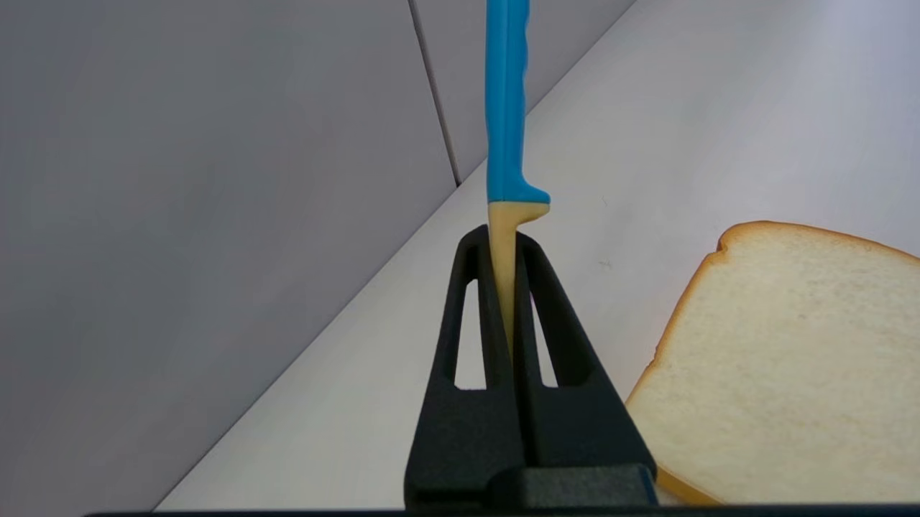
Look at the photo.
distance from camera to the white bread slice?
16.8 cm
